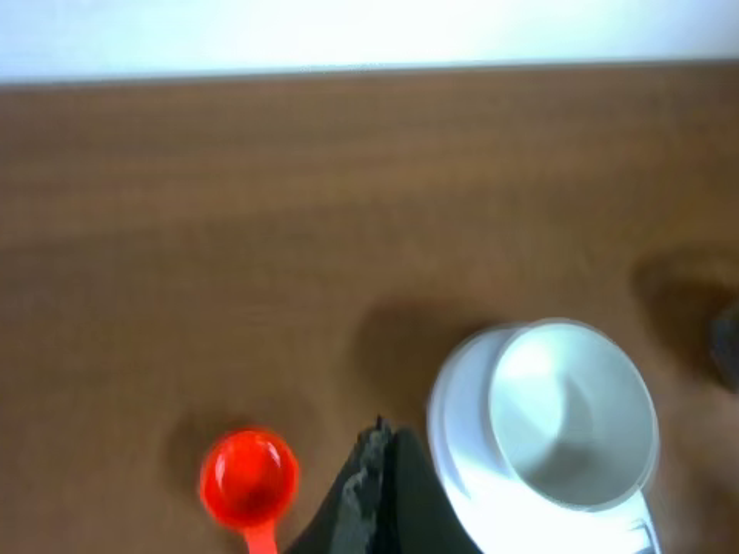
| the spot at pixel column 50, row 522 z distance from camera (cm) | 31.4 |
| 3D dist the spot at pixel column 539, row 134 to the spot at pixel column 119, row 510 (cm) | 49.5 |
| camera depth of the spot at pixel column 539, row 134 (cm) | 52.3 |
